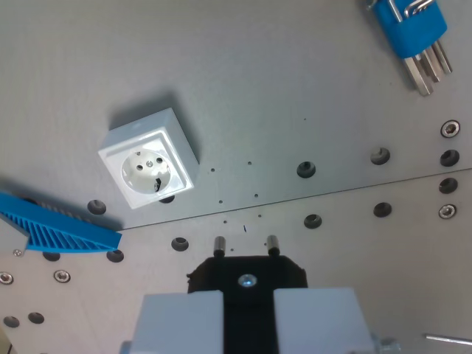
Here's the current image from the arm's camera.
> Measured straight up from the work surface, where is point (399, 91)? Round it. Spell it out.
zero inches
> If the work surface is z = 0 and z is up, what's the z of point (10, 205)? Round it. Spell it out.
one inch
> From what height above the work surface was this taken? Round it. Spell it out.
fifteen inches
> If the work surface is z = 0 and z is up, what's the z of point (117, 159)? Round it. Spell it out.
two inches
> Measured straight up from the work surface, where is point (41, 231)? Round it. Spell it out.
one inch
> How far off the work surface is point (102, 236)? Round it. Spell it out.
one inch
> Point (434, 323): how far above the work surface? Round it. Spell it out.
zero inches
